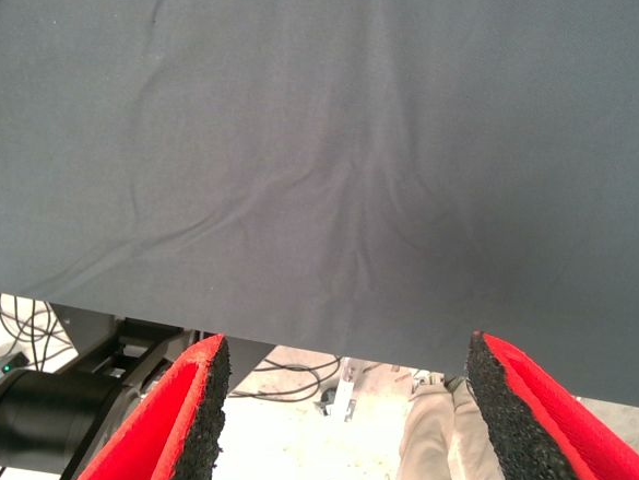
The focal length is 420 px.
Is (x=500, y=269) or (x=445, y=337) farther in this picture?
(x=445, y=337)

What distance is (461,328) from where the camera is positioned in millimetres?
322

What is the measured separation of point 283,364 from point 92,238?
3.895ft

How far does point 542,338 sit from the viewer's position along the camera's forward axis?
0.323 m

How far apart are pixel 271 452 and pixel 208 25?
1587 millimetres

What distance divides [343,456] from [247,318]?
1450mm

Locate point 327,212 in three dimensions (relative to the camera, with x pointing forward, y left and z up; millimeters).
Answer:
(290, -5, 19)

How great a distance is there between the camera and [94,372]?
69.5cm

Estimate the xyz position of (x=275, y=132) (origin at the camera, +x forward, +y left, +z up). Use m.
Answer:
(0.271, 0.028, 0.068)

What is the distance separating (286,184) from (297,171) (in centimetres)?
1.2

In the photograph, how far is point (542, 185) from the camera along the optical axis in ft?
0.926

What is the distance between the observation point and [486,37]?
0.250 metres

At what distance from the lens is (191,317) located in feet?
1.050

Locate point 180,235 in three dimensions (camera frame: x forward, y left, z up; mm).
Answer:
(296, 98, 3)

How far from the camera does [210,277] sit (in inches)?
12.12

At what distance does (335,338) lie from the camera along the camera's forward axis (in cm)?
32.7

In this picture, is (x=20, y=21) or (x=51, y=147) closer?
(x=20, y=21)

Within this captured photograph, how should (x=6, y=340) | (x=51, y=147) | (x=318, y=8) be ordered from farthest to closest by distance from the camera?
(x=6, y=340), (x=51, y=147), (x=318, y=8)

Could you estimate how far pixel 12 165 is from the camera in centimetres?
27.8

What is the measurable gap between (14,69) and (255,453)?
5.147 feet

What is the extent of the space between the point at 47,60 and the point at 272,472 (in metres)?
1.658

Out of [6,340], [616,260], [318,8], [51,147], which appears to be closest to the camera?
[318,8]

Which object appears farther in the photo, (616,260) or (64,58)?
(616,260)
